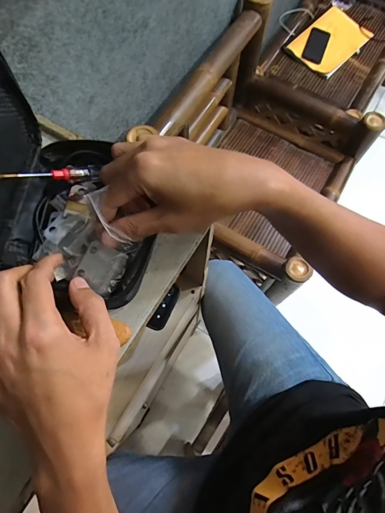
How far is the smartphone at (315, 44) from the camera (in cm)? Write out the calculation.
Edges: (322, 30), (309, 62)
Actual size across the line of sight ≈ 12.6 cm
Size in pixels = √((322 − 309)² + (62 − 30)²) = 35 px
Focal length ≈ 320 px
Distance = focal length × actual size ÷ size in pixels = 320 × 12.6 ÷ 35 = 115.2 cm
